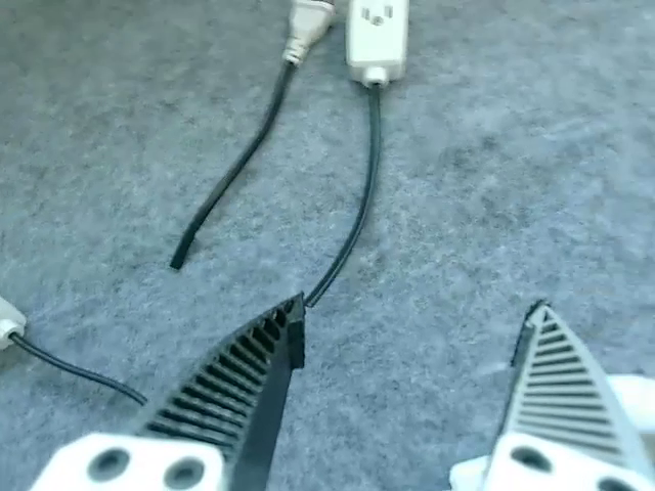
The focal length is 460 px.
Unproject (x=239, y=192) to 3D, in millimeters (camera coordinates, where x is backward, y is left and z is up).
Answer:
(-224, 42, 26)

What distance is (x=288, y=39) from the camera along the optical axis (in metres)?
0.253

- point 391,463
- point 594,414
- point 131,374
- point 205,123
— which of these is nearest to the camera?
point 594,414

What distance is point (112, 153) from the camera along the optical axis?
24.7cm

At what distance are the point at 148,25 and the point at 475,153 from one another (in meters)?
0.207

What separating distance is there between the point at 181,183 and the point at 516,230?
15.9cm

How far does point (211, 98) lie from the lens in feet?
0.813

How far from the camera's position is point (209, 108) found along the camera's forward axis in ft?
0.807

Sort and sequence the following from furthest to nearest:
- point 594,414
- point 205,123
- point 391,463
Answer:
1. point 205,123
2. point 391,463
3. point 594,414

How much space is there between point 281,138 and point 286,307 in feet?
0.421

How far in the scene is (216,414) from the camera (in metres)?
0.088

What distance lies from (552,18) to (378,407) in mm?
200

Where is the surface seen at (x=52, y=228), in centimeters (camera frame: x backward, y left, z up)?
(-23.7, 14.0, 1.0)

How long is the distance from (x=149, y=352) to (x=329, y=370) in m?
0.080

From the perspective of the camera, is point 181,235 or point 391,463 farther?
point 181,235

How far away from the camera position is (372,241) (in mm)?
203

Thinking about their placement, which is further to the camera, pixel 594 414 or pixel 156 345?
pixel 156 345

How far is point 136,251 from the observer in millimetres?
223

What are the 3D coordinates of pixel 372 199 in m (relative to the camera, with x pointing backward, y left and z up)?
(-0.210, -0.020, 0.022)

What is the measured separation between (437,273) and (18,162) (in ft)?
0.767

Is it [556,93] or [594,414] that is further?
[556,93]

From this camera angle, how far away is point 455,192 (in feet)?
0.667

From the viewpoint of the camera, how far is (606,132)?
0.200m
